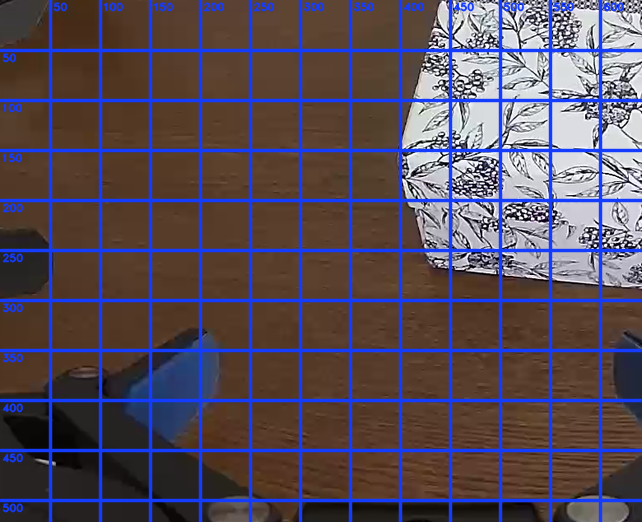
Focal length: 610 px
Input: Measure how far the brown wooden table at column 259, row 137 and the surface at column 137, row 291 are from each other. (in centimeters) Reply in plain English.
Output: 13.9 cm or so.
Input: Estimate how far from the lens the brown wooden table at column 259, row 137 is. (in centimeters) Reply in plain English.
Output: Estimated at 43.3 cm.
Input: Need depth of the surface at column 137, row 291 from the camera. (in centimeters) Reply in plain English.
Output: About 39.6 cm.
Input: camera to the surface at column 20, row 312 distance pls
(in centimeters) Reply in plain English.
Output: 41.7 cm.
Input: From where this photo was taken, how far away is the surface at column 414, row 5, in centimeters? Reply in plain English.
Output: Approximately 46.4 cm.
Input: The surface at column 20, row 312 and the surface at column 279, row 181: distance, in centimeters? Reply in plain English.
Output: About 21.8 cm.
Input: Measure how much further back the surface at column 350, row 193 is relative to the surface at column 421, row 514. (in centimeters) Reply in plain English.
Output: It's 33.0 cm farther away.
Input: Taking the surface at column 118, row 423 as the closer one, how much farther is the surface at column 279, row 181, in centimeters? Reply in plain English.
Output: The gap is 33.0 cm.
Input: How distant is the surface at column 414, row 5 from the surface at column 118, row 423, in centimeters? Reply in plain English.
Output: Around 45.9 cm.
